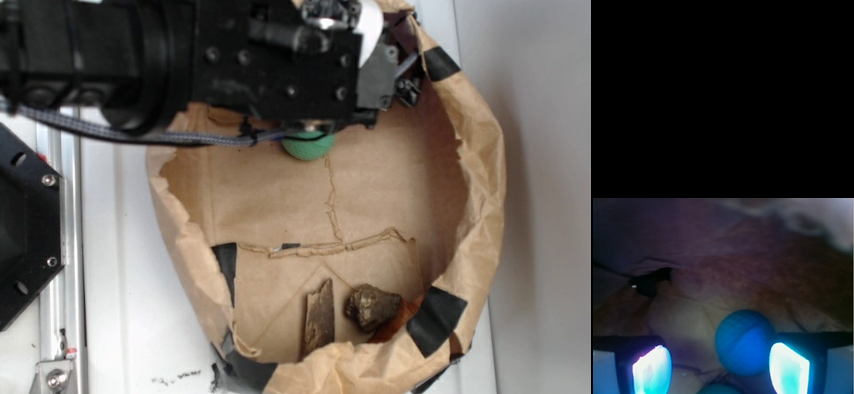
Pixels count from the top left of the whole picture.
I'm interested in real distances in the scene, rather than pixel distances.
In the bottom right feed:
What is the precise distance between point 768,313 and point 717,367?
0.190 feet

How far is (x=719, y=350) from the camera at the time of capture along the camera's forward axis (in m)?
0.08

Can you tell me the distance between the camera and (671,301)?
113 mm

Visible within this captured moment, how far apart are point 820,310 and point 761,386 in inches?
2.68

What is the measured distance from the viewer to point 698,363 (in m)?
0.10

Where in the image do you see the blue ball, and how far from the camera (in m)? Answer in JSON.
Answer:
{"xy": [744, 341], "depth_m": 0.074}

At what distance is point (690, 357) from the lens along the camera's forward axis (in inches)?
4.02

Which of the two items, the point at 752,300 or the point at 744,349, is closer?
the point at 744,349

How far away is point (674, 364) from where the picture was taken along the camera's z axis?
101 mm

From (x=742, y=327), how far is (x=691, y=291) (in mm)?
54

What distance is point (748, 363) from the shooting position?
74mm

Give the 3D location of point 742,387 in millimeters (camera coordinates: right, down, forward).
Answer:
(18, 64, 93)

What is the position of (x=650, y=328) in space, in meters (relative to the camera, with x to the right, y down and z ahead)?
(-0.055, 0.025, 0.109)

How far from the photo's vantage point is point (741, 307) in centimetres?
11.1

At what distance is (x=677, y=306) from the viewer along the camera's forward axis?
11.3 centimetres

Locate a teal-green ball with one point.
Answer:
(719, 389)

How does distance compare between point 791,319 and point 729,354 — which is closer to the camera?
point 729,354
